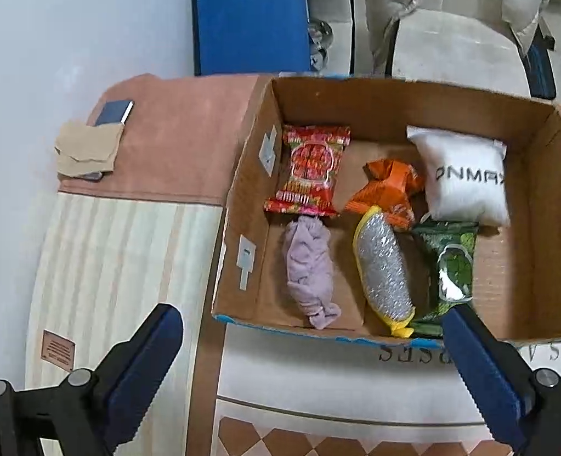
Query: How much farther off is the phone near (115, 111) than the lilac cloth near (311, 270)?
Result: By about 193 mm.
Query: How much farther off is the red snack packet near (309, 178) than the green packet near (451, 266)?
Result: By about 62 mm.
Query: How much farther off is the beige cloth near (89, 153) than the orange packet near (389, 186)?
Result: By about 156 mm.
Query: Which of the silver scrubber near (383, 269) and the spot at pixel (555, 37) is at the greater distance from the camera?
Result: The spot at pixel (555, 37) is more distant.
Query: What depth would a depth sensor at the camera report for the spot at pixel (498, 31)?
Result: The spot at pixel (498, 31) sits about 755 mm away.
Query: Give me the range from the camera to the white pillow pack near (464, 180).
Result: It's roughly 299 mm from the lens.
